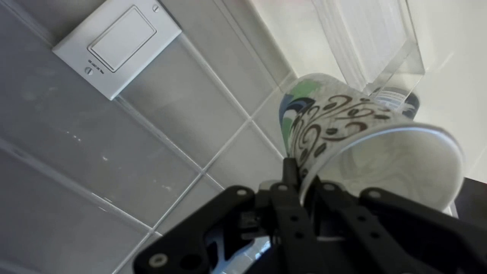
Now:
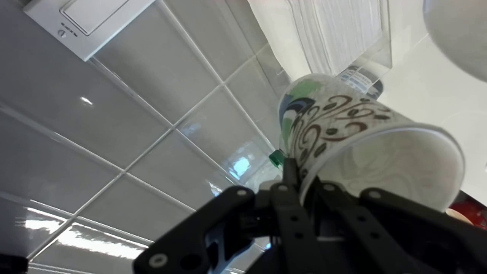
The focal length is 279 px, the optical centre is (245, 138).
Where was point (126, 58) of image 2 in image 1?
[151, 95]
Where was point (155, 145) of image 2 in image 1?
[185, 195]
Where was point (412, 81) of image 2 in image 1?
[453, 80]
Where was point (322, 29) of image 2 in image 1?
[349, 31]
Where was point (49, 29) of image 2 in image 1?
[75, 68]
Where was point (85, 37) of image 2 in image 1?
[111, 73]
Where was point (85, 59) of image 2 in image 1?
[111, 98]
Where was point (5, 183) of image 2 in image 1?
[18, 252]
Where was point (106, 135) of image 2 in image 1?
[132, 184]
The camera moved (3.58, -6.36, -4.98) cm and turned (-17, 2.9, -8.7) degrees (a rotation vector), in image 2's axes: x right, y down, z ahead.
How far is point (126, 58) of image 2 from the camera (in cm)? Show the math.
Same point in image 1: (151, 95)
Lens distortion: small
With the camera's turn undone = (151, 95) rotated by (17, -2.9, 8.7) degrees = (139, -16)
Shift in y = -16 - 58 = -74 px
Pixels from centre = -16 - 138 = -154 px
Depth = (focal length · move down - pixels from centre · move ahead) / shift = (279 · (-6.36) - (-154) · (-4.98)) / (-74) = (-1774.44 - 766.92) / (-74) = -2541.36 / (-74) = 34.3 cm
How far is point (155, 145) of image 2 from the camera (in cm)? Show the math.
Same point in image 1: (185, 195)
Lens distortion: small
With the camera's turn undone = (185, 195) rotated by (17, -2.9, 8.7) degrees = (169, 101)
Shift in y = 101 - 145 = -44 px
Pixels from centre = 101 - 138 = -37 px
Depth = (focal length · move down - pixels from centre · move ahead) / shift = (279 · (-6.36) - (-37) · (-4.98)) / (-44) = (-1774.44 - 184.26) / (-44) = -1958.7 / (-44) = 44.5 cm
